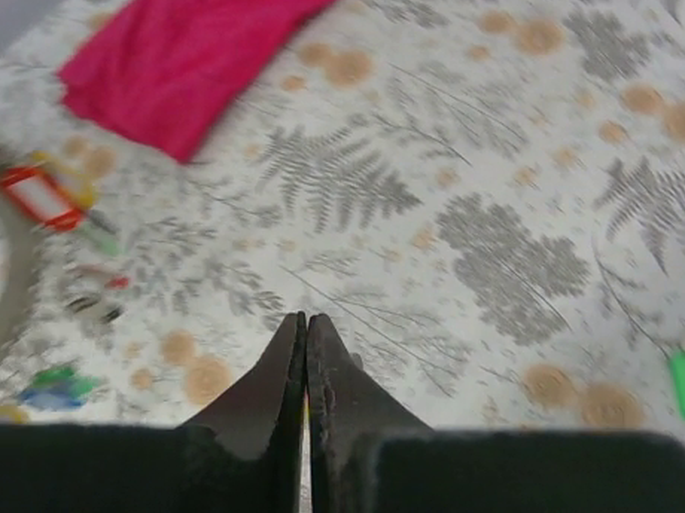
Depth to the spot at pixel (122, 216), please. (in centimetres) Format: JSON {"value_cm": 53.4}
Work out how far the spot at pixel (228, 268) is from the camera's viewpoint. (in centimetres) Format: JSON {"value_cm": 49.0}
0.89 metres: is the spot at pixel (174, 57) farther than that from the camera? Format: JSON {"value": false}
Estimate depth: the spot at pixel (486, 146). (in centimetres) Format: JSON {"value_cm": 48.9}
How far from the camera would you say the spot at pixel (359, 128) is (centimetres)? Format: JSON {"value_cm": 52.1}
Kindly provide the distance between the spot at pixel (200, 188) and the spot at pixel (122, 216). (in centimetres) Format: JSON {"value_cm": 7.9}
